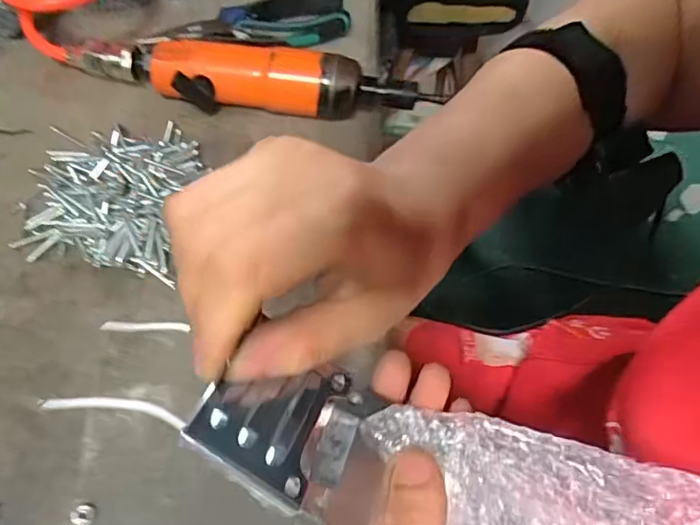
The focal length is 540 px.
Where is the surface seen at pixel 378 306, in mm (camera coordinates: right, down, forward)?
(9, 16, 193)

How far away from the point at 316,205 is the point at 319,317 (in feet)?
0.13

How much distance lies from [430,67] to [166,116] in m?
0.98

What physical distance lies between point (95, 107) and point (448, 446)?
12.54 inches

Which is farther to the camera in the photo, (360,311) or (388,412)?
(388,412)

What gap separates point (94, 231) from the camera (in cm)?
30.3

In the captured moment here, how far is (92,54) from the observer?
0.36m

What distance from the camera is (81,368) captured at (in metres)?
0.27

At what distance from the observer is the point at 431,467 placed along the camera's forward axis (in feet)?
0.66

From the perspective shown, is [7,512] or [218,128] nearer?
[7,512]

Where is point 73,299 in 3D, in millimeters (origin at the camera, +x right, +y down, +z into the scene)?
(-157, 21, 287)

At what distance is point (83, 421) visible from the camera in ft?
0.82

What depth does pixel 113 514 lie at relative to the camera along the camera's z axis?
228mm

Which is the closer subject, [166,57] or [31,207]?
[31,207]

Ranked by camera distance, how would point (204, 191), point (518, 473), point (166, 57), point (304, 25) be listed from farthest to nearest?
1. point (304, 25)
2. point (166, 57)
3. point (518, 473)
4. point (204, 191)

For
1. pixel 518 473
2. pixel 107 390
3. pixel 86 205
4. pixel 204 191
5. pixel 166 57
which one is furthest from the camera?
pixel 166 57

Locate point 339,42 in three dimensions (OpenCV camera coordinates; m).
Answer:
(-0.011, -0.166, 0.429)

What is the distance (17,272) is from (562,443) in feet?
0.95

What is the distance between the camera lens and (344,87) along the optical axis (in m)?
0.36

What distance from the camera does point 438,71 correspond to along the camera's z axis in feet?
4.14

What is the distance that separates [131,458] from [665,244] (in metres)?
1.56

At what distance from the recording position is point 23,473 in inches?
9.16

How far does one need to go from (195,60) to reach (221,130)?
0.05 m
